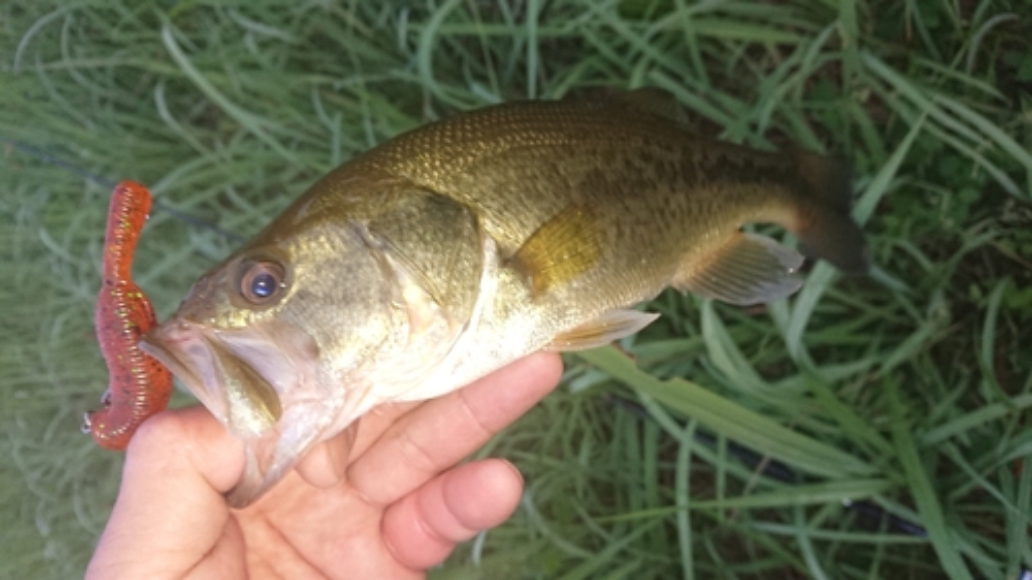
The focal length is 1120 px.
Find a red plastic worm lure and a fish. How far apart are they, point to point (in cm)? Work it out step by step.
Red plastic worm lure: pixel (124, 329), depth ≈ 36.0 cm
Fish: pixel (488, 263), depth ≈ 35.9 cm
Gap across the image ≈ 11.9 cm
Depth gap = 36.0 - 35.9 = 0.1 cm
Straight-line distance = √(gap across the image² + depth gap²) = √(11.9² + 0.1²) = 11.9 cm
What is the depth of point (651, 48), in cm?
53.8
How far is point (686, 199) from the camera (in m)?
0.410
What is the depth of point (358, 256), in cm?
34.2
